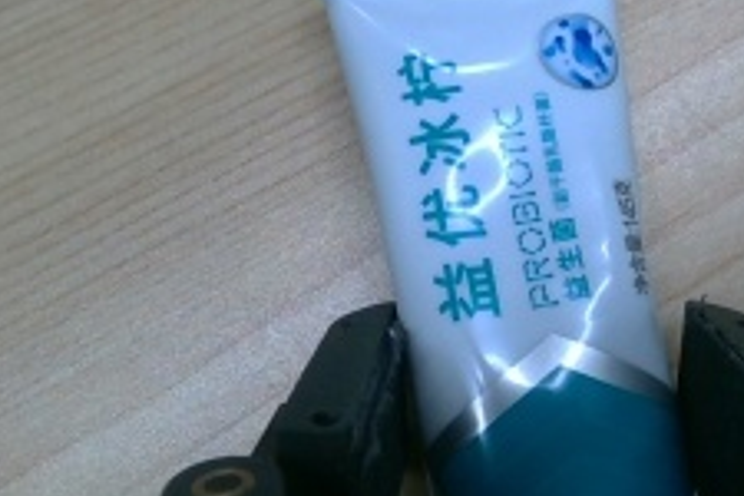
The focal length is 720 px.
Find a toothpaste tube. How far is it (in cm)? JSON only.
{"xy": [471, 18], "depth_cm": 10.2}
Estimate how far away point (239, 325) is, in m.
0.111
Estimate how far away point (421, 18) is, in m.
0.102
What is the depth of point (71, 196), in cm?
11.2
